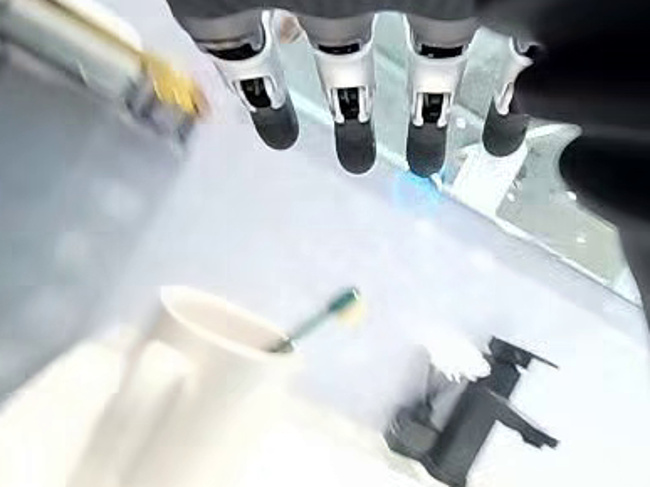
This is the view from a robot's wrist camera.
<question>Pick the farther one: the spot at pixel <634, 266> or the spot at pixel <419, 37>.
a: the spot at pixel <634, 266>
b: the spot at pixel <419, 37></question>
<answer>b: the spot at pixel <419, 37></answer>
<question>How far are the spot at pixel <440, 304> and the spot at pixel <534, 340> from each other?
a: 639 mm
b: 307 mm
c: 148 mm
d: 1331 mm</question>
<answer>c: 148 mm</answer>
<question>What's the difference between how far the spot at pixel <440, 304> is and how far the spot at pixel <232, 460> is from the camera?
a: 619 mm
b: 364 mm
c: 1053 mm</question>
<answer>b: 364 mm</answer>
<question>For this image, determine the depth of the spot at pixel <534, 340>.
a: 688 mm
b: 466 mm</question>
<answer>a: 688 mm</answer>
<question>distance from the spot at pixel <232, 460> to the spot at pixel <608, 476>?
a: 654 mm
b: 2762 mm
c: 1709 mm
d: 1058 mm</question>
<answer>a: 654 mm</answer>
